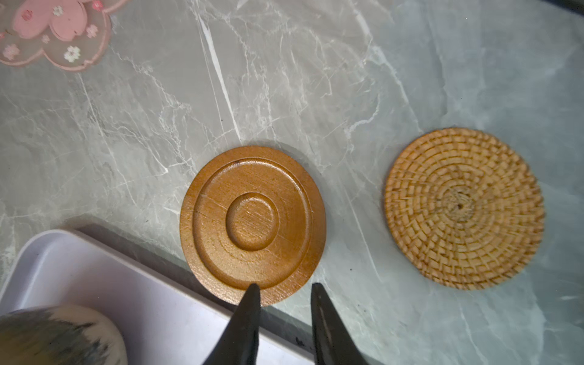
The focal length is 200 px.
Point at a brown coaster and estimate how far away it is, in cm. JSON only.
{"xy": [465, 200], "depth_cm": 15.1}
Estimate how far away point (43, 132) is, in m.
0.18
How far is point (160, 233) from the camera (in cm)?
16.9
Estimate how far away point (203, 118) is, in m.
0.17
